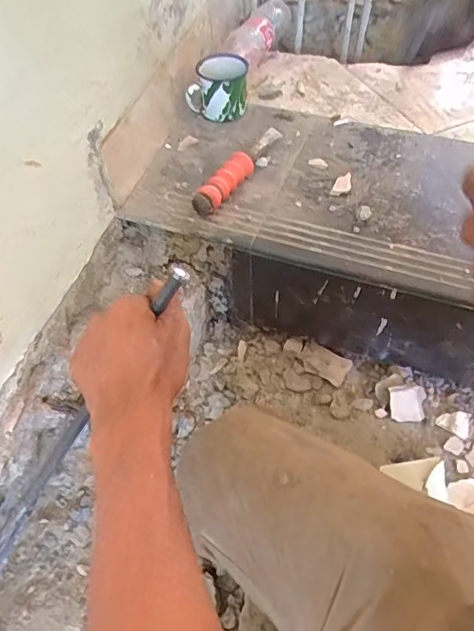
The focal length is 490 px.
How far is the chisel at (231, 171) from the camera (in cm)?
66.5
